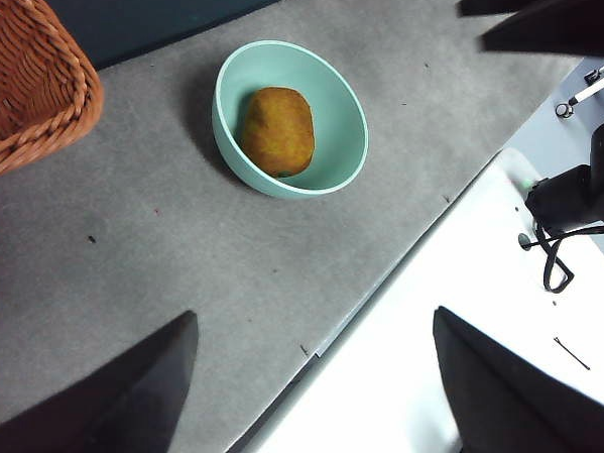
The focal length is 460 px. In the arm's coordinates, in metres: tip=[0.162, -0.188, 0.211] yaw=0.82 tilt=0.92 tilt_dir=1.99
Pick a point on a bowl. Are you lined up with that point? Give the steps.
Bowl: pixel (259, 65)
Where the gripper would land, going straight down: (176, 389)
Offset right in the picture ~ 0.025 m
Offset up in the picture ~ 0.228 m
Picture right, in the arm's axes = (cos(yaw), sin(yaw)) = (cos(0.82), sin(0.82)) = (0.682, 0.731)
Picture up, in the arm's axes = (-sin(yaw), cos(yaw)) = (-0.731, 0.682)
Move = offset right * picture right + offset up * picture up = 0.025 * (0.682, 0.731) + 0.228 * (-0.731, 0.682) = (-0.150, 0.174) m
Target = tip + move = (0.162, -0.188) + (-0.150, 0.174) = (0.012, -0.014) m
Length of the move = sqrt((-0.150)**2 + 0.174**2) = 0.230 m
Lined up (within 0.02 m)? 0.230 >= 0.02, so no
